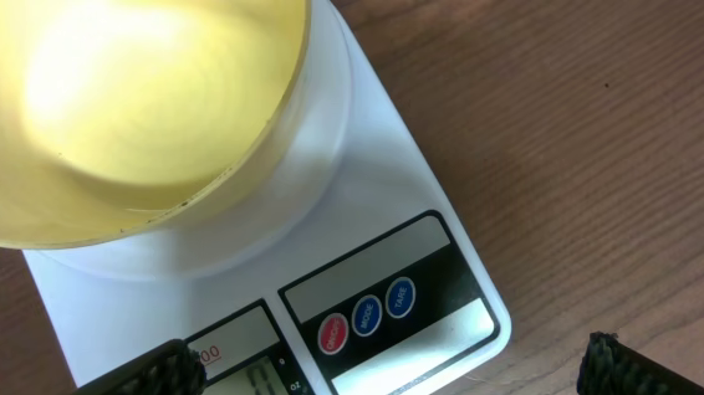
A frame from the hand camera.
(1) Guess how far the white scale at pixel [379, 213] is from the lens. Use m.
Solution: 0.155
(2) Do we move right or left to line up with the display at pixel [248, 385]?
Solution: left
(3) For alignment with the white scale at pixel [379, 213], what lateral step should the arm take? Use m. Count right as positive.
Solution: -0.004
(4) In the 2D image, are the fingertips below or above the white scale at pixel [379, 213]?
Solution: below
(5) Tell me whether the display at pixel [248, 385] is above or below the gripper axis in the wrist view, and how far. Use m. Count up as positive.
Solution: -0.046
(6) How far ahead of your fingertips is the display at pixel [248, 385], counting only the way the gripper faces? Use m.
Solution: 0.035
